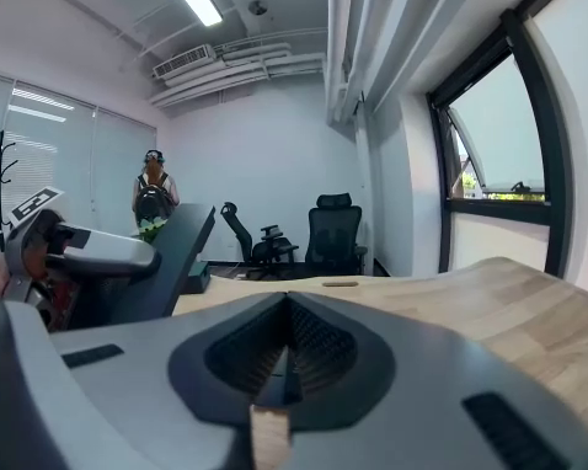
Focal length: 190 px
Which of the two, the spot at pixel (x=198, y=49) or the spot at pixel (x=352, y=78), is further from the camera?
the spot at pixel (x=198, y=49)

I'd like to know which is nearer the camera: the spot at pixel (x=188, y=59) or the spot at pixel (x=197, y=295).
the spot at pixel (x=197, y=295)

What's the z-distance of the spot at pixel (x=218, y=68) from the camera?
approximately 1.62m

